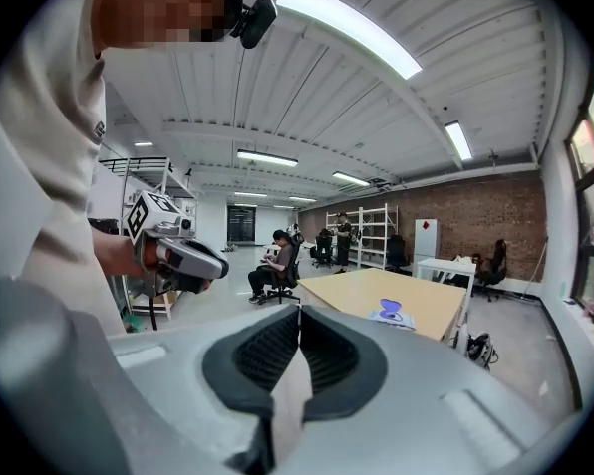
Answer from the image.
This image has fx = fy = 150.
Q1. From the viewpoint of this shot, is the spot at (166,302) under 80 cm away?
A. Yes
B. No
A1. B

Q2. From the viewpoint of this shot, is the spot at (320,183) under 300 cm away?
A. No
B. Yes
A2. A

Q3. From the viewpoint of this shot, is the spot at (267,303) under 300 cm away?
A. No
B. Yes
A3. B

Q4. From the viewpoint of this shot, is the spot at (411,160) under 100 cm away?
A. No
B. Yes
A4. A

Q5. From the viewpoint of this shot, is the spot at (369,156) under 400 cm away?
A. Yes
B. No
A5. A

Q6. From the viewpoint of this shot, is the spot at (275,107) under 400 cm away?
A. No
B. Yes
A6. B

